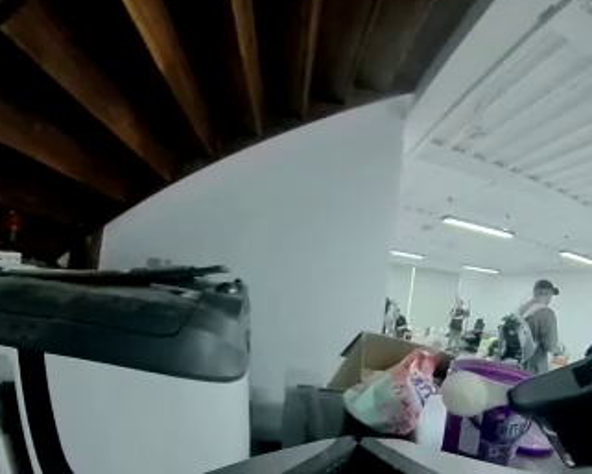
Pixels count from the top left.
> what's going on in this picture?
it's a wide-angle view of an indoor space with dark wooden beams overhead on the left, a big dark rounded object below them, a cardboard box, a colorful plastic bag and a purple tub near the middle and right, and a few people further back.
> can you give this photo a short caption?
a cluttered corner of a bright white room with people in the background.
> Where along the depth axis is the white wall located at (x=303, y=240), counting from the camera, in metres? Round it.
about 1.6 metres
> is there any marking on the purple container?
yeah, it has some light-colored lettering on its side, but it's too blurry to read clearly.
